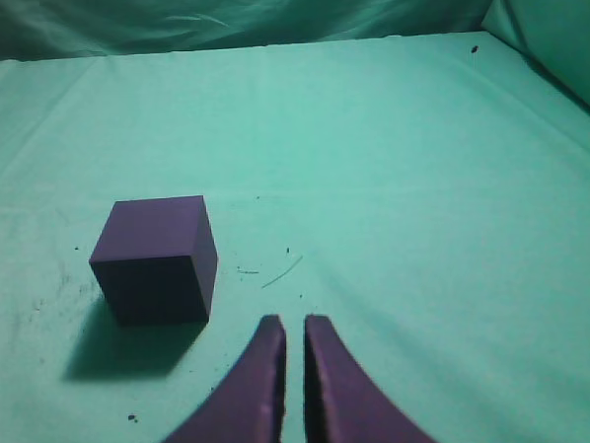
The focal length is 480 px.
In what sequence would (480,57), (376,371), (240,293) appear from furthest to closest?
(480,57), (240,293), (376,371)

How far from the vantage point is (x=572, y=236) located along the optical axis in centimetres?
34.8

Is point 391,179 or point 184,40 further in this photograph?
point 184,40

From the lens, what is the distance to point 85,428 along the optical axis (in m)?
0.249

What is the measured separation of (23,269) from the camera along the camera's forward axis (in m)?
0.335

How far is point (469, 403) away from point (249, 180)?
247 mm

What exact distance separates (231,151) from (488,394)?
0.302m

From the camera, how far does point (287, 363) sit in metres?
0.278

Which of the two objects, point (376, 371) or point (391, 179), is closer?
point (376, 371)

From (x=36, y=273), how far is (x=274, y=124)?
267 millimetres

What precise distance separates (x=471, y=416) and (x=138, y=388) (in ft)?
0.573

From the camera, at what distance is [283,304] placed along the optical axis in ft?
1.013

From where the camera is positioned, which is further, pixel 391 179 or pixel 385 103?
pixel 385 103

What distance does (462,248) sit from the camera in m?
0.343

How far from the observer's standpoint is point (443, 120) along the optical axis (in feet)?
1.619

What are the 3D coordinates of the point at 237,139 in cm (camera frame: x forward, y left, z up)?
(47.7, 5.7, 8.1)

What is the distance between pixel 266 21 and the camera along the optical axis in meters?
0.696

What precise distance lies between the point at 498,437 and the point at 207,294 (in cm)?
17.7

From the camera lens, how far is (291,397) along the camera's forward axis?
0.859 feet

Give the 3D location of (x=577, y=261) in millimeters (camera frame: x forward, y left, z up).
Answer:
(328, -189, -27)

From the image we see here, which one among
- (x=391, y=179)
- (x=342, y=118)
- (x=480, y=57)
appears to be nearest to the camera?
(x=391, y=179)

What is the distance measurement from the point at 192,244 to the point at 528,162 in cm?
31.1

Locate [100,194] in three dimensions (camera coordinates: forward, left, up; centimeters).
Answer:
(40.2, 16.1, 2.2)
